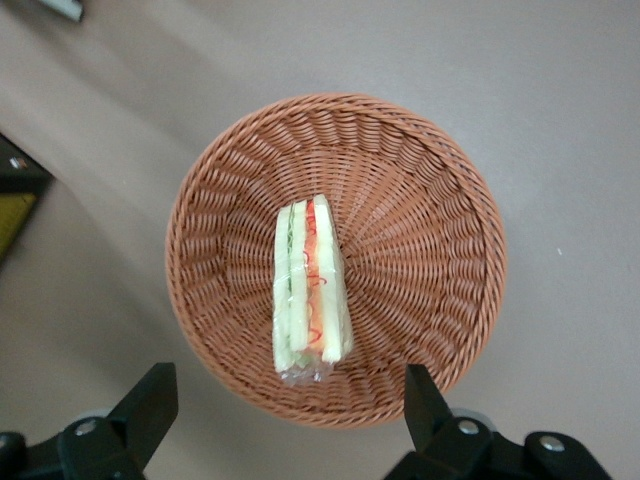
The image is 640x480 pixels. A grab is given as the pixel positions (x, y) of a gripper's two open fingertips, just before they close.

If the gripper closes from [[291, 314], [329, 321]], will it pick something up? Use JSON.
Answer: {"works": false, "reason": "too_narrow"}

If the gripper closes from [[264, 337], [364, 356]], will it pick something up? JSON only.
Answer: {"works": true}

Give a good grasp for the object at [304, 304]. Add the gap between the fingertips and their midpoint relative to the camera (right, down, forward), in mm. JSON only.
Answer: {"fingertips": [[258, 319], [359, 300]], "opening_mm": 80, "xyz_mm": [-11, 49, 296]}

